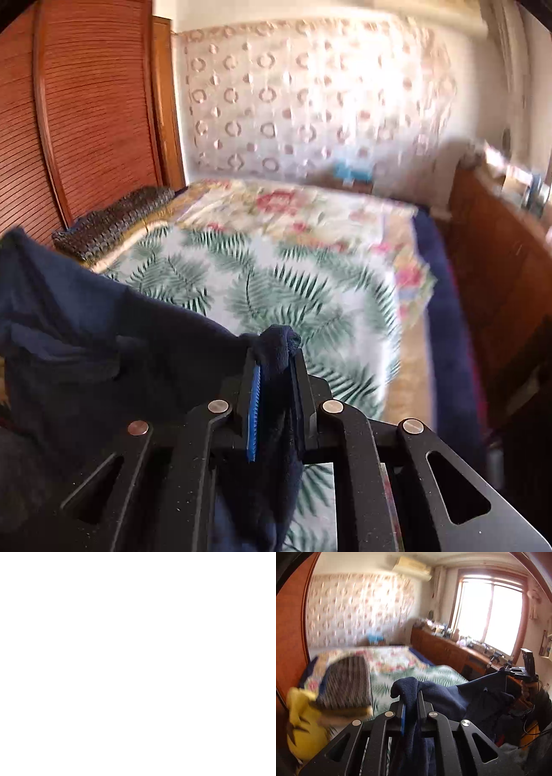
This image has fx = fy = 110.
checking depth order, the striped grey pillow @ 345,683 or the cluttered wooden cabinet @ 448,648 nearer the camera?
Answer:
It looks like the striped grey pillow is nearer.
I'd like the distance from the camera to the spot at 339,657.
Answer:
1.02 m or so.
For this image, is the spot at 401,577 less than 1 m away from the camera? Yes or no?
Answer:
No.
How far is the striped grey pillow @ 345,683 to the cluttered wooden cabinet @ 448,648?
Answer:
approx 1.63 m
How long would a straight line from the spot at 395,631 to the spot at 339,657 be?
Answer:
Roughly 1.46 m.
Which is closer to where the photo was taken from, the spot at 395,631 or the spot at 359,602?
Answer:
The spot at 359,602.
How far is the spot at 322,637 from me, looking through this camera?
Answer:
It's about 1.45 m away.
